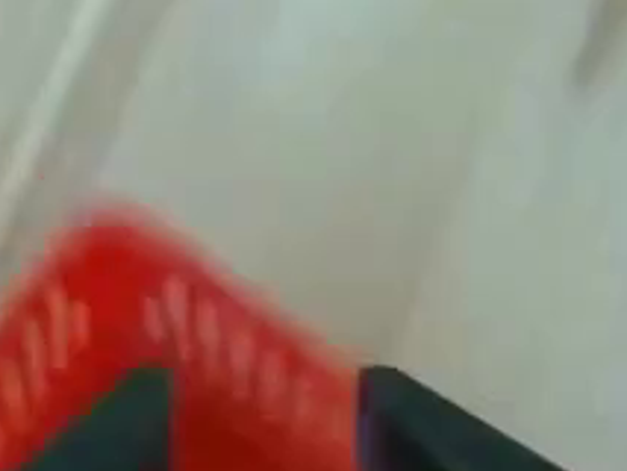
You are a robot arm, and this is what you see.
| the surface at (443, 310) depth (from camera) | 22 cm. |
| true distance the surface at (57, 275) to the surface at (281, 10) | 8 cm. |
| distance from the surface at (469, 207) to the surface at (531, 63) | 4 cm. |
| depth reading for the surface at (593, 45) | 23 cm. |
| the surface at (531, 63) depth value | 23 cm. |
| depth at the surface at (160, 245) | 21 cm. |
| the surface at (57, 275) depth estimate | 20 cm. |
